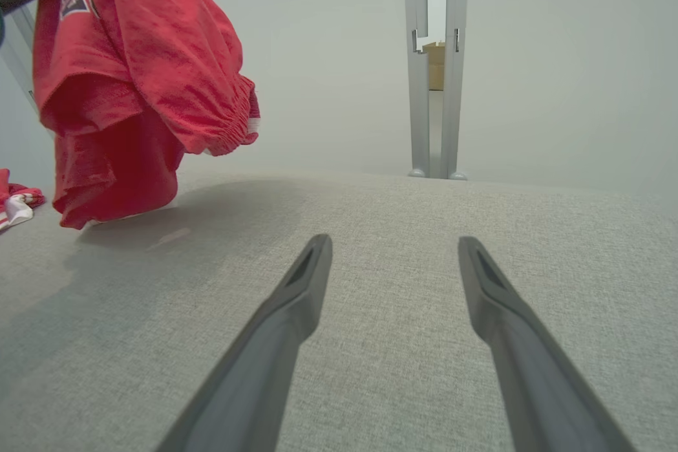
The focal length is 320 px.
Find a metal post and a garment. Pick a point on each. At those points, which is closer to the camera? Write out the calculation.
Metal post: pixel (419, 99), depth ≈ 60.6 cm
Garment: pixel (137, 83), depth ≈ 18.7 cm
Comparison: 18.7 < 60.6
Closer to the camera: garment
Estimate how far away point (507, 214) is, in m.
0.293
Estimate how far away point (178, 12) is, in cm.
18.9
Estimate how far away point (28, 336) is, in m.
0.211
